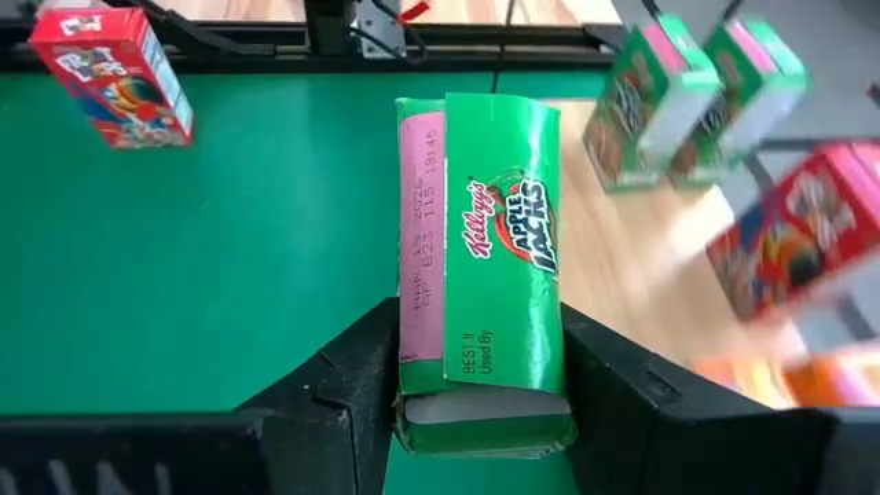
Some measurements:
From one end to the other, the green cereal box at (664,83) is roughly 5.0 inches.
The width of the green cereal box at (664,83) is 3.1 inches.
Seen from the camera, the red box at (96,46) lies at a depth of 13.6 inches.
The green cereal box at (664,83) sits 12.1 inches from the camera.
